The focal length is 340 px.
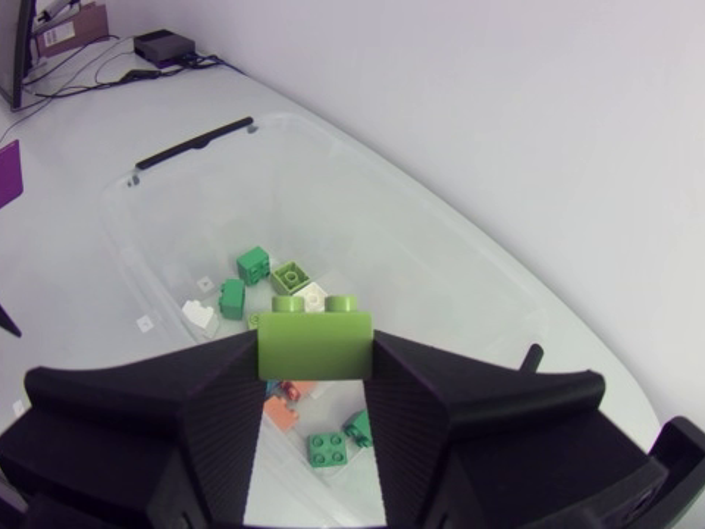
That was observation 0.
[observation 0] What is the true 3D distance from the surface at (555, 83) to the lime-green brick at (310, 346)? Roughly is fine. 44 centimetres
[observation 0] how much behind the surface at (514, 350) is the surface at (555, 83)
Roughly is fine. 12 centimetres
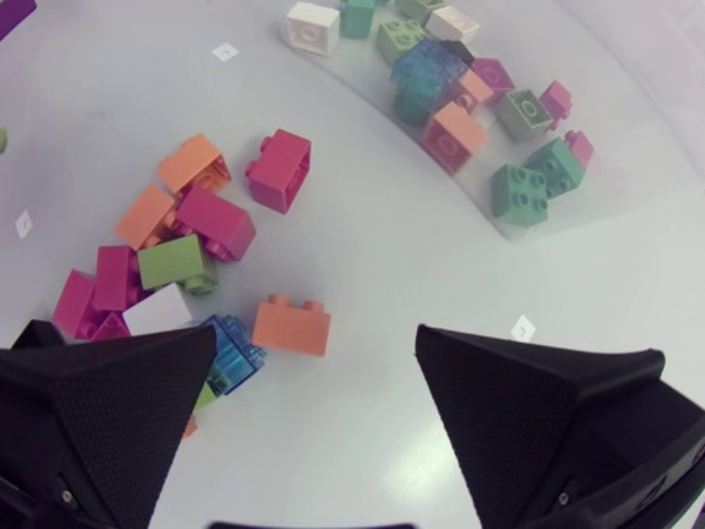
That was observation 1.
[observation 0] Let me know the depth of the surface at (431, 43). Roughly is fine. 40 centimetres
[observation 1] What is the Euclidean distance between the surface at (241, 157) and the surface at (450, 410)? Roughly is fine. 17 centimetres
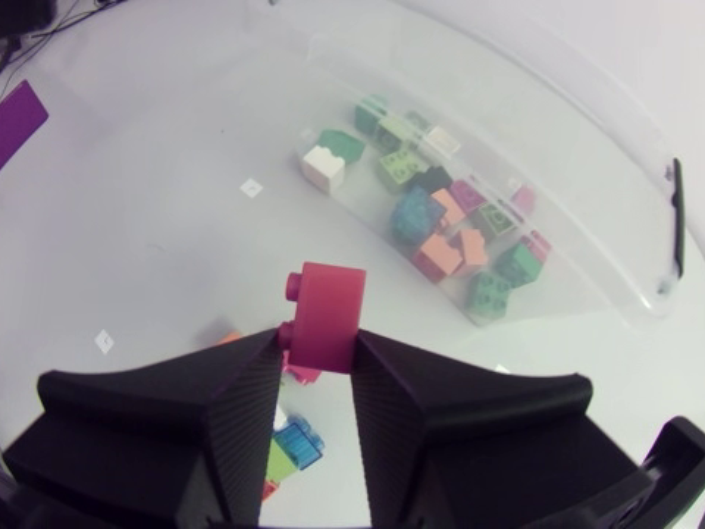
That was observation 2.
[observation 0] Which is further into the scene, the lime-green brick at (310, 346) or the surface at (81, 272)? the surface at (81, 272)
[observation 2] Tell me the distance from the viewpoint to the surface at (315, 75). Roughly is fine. 14 centimetres
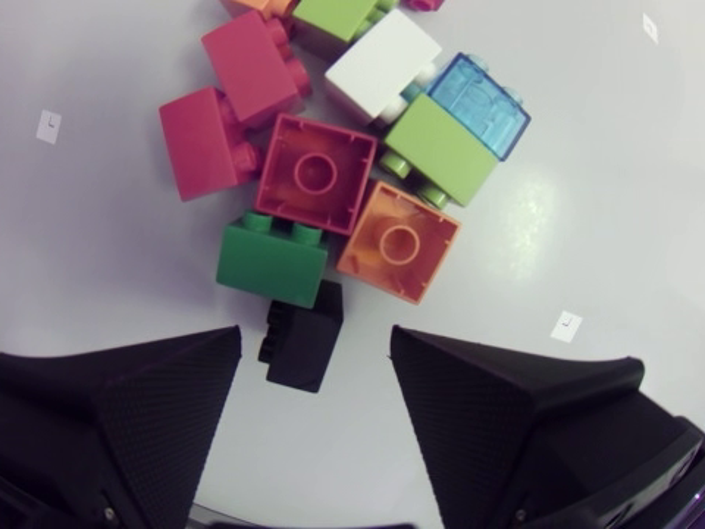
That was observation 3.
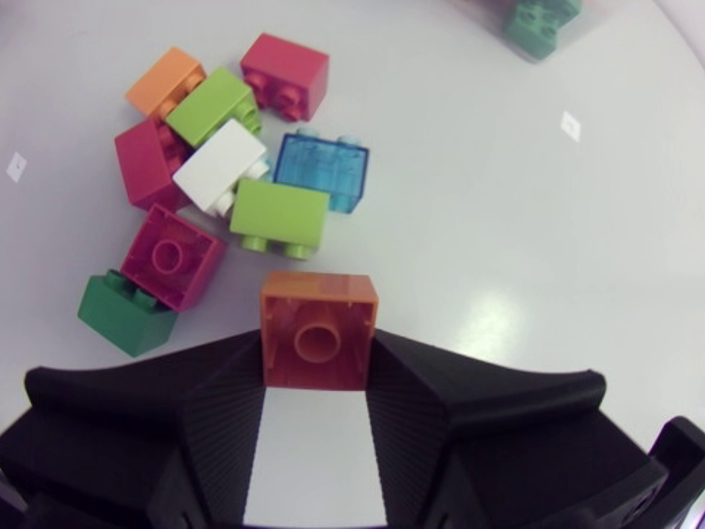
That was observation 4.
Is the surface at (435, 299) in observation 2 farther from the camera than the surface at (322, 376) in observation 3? yes
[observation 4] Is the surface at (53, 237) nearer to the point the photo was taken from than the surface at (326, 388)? no
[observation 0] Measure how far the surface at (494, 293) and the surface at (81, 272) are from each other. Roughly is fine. 44 centimetres
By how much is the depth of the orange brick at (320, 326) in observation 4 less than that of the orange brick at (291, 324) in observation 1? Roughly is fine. 5 centimetres
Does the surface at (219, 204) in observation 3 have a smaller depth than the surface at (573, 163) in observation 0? yes
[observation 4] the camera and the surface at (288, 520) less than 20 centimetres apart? yes
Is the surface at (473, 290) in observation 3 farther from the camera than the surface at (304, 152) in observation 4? yes
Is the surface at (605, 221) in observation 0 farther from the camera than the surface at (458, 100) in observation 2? yes
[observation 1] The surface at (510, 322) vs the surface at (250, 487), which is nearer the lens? the surface at (250, 487)
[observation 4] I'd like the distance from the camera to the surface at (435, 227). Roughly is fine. 15 centimetres
